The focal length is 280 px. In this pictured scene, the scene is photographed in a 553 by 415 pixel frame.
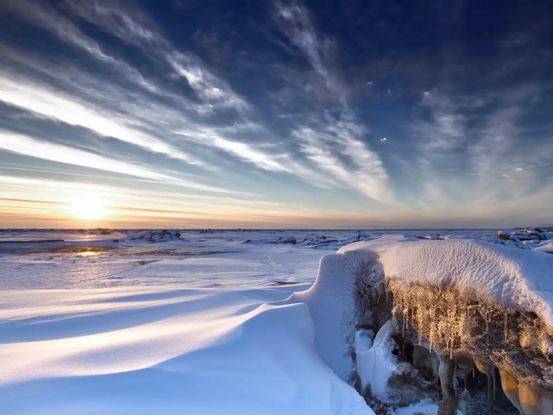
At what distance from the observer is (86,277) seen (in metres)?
9.07

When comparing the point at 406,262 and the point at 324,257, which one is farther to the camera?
the point at 324,257

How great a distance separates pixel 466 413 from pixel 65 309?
519cm

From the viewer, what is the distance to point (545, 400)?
186 cm

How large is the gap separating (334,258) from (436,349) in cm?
145

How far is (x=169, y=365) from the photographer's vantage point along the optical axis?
6.94 ft

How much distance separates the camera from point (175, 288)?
596cm

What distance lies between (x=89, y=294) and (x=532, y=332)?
6887 millimetres

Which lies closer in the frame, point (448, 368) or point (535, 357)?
point (535, 357)

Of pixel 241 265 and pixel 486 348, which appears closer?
pixel 486 348

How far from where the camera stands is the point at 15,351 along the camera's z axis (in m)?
2.58

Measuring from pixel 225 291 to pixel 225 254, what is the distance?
1265 cm

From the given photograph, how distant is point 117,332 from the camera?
10.4ft

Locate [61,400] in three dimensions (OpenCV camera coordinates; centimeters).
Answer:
(-126, 114, 170)

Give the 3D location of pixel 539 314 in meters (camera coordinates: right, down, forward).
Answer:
(1.72, 0.70, 1.77)

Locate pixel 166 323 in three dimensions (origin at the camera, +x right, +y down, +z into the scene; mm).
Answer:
(-1368, 1448, 3562)

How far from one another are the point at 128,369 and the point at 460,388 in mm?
2924

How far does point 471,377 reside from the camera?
282cm

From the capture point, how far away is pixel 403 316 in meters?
2.81

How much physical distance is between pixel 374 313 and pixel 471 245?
1.40 metres

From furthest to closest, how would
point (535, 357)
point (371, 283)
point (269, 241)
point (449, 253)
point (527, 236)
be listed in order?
point (269, 241), point (527, 236), point (371, 283), point (449, 253), point (535, 357)

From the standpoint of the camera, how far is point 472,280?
2141 millimetres

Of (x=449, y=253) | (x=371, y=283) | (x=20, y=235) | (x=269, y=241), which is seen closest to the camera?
(x=449, y=253)
